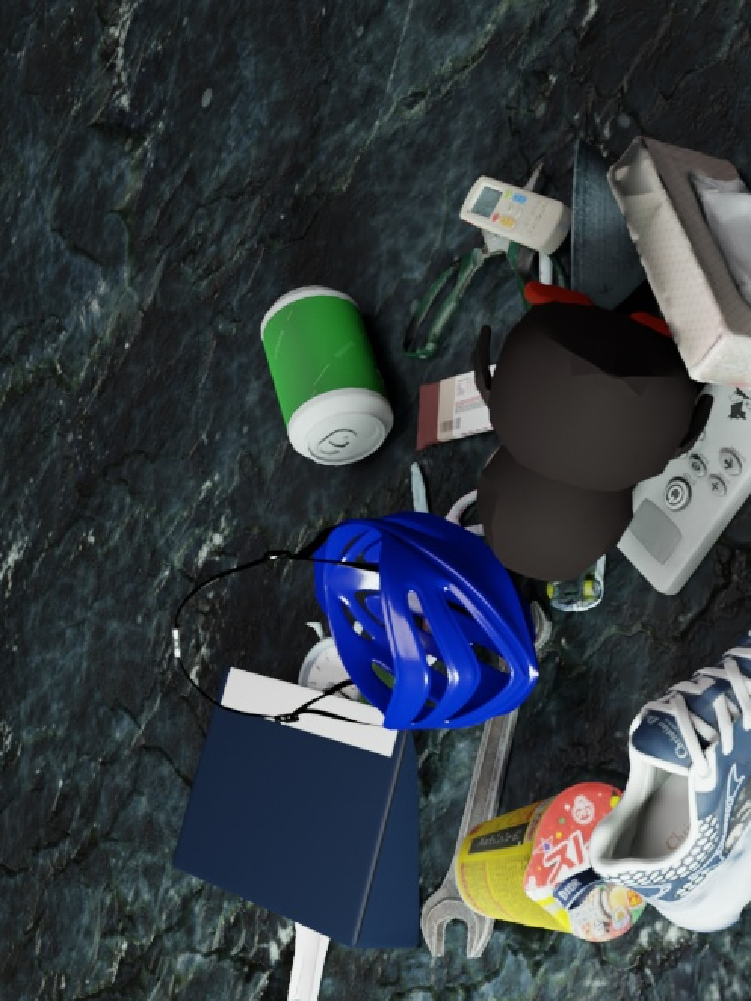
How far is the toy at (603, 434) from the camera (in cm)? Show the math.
Edge pixels: (569, 290), (569, 580)
Physical span ≈ 19.0 cm
Span in the image = 580 − 290 = 290 px
Focal length ≈ 1390 px
Depth = focal length × physical span / span in the image = 1390 × 19.0 / 290 = 91.1 cm
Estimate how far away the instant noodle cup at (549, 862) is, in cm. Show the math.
Edge pixels: (462, 898), (642, 898)
Physical span ≈ 12.0 cm
Span in the image = 642 − 462 = 180 px
Depth = focal length × physical span / span in the image = 1390 × 12.0 / 180 = 92.7 cm
